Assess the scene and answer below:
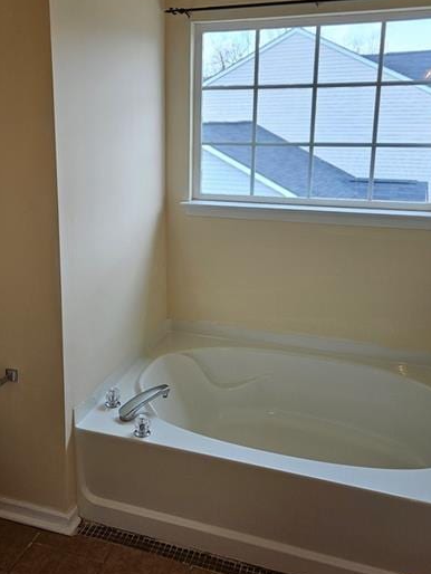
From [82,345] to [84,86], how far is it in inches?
37.0

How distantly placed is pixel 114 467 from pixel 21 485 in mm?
379

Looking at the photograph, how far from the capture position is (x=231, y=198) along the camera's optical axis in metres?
2.62

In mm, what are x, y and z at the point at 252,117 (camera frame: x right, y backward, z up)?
(187, -2507, 850)

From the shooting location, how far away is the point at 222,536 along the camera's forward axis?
1.87 meters

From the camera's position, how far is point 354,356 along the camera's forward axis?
8.53ft

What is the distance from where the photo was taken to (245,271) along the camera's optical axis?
265 cm

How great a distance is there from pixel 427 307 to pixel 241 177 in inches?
42.4

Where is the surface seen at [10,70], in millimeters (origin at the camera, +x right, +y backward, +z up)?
(-656, -1531, 692)

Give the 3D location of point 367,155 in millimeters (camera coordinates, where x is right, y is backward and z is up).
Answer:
(714, -2410, 621)

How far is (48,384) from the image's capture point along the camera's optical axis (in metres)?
1.81

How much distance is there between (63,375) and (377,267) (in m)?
1.52

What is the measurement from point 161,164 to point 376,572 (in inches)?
74.0

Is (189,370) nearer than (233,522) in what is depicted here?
No

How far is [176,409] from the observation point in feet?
7.95

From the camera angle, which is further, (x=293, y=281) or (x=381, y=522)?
(x=293, y=281)

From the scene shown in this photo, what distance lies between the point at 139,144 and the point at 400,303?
1430 millimetres

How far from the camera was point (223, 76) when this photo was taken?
2.49m

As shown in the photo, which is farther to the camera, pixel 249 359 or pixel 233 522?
pixel 249 359

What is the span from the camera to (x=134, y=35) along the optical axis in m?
2.05

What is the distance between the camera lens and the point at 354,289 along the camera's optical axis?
253cm
